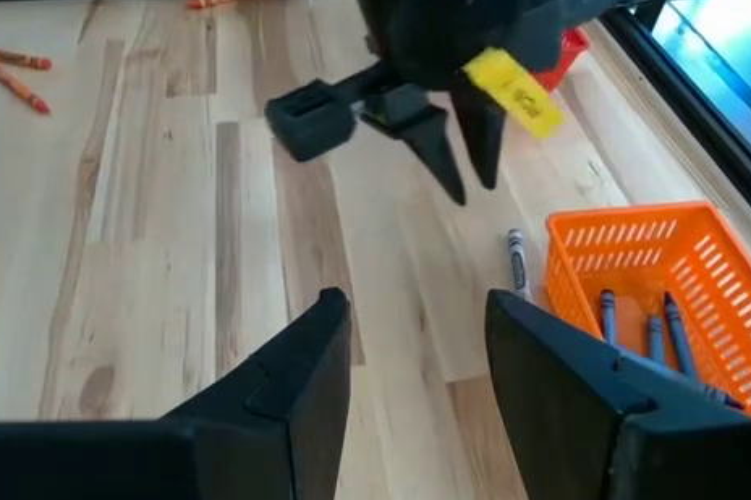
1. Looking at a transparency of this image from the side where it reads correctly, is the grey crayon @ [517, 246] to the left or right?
right
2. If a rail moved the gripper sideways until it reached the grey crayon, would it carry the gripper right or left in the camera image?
right
